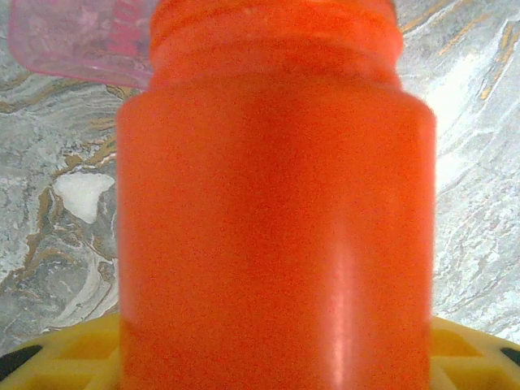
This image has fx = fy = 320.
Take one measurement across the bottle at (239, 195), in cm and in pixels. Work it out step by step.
Real span ≈ 5.5 cm
Opposite edges: (119, 195), (434, 195)
Apparent span = 434 - 119 = 315 px
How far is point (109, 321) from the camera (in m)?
0.073
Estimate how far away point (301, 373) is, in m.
0.045
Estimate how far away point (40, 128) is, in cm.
10.5
